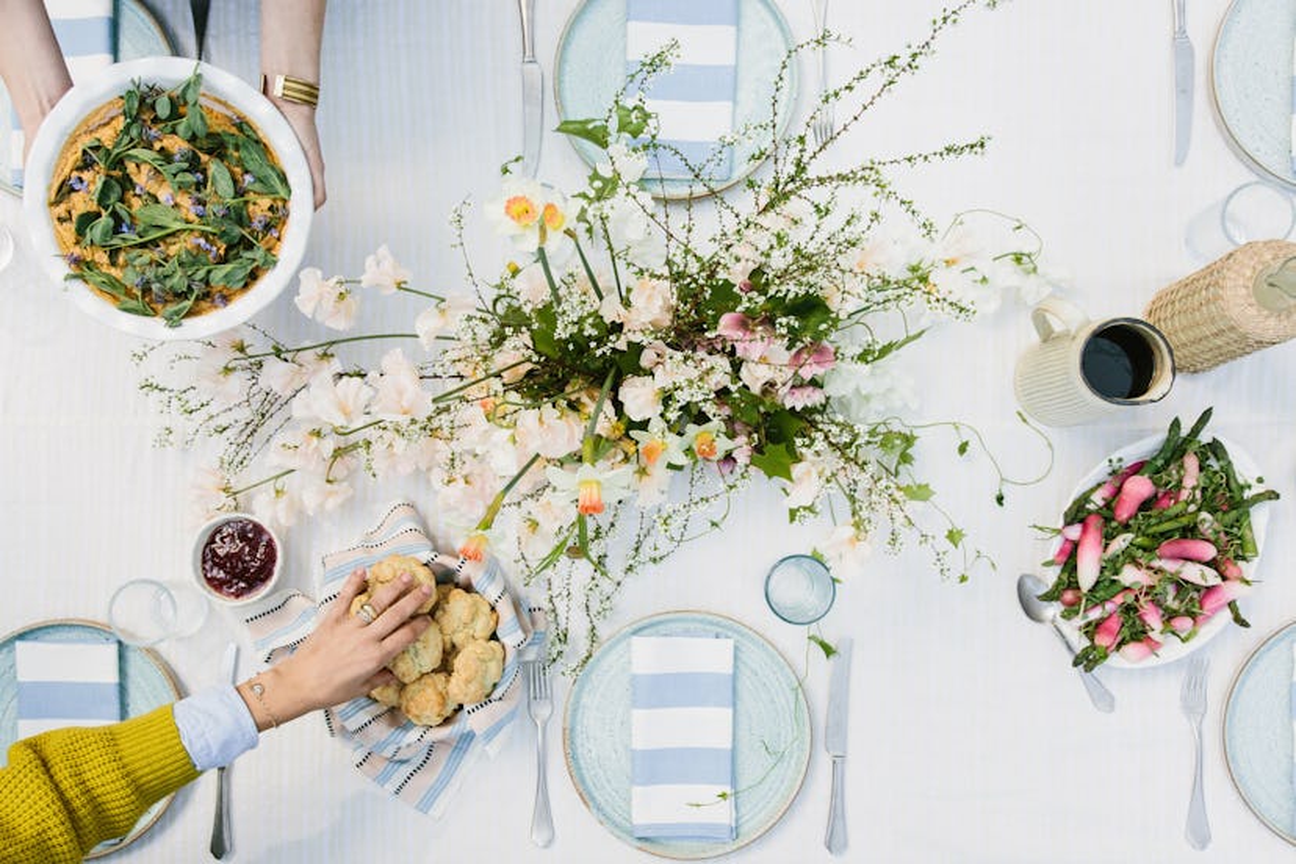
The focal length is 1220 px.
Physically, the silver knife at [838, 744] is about 0.8 feet in length.
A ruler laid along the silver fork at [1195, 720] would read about 0.7 feet.
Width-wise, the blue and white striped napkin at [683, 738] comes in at 0.4 feet.
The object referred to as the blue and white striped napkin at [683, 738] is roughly 0.7 feet long.
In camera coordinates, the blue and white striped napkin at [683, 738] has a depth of 4.4 feet.
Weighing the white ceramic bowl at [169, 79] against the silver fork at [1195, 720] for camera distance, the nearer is the white ceramic bowl.
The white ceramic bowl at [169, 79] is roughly 0.9 feet across.
